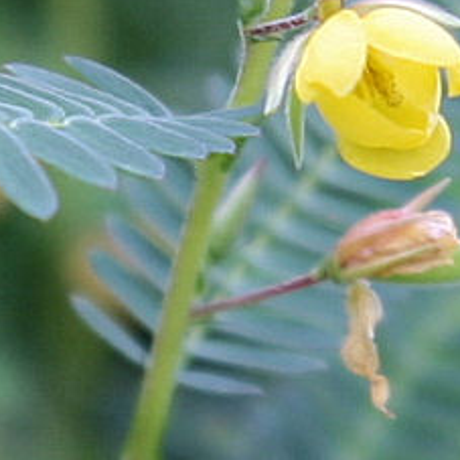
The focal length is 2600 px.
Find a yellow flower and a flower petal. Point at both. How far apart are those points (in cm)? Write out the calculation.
Yellow flower: pixel (384, 86), depth ≈ 24.2 cm
Flower petal: pixel (375, 122), depth ≈ 23.9 cm
Gap across the image ≈ 0.3 cm
Depth gap = 24.2 - 23.9 = 0.3 cm
Total distance = √(gap across the image² + depth gap²) = √(0.3² + 0.3²) = 0.4 cm
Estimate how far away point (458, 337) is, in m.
0.348
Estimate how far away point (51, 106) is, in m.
0.240
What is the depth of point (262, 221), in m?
0.308
